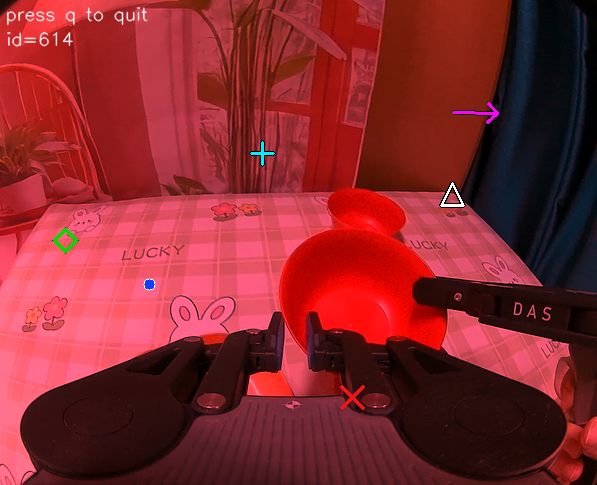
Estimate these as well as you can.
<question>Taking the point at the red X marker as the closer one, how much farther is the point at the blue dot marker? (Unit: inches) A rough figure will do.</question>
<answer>10 in</answer>
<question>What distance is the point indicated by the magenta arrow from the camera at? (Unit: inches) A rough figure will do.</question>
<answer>18 in</answer>
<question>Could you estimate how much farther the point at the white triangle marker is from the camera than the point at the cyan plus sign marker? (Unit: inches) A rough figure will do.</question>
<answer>4 in</answer>
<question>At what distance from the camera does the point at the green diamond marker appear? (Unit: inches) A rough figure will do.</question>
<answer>14 in</answer>
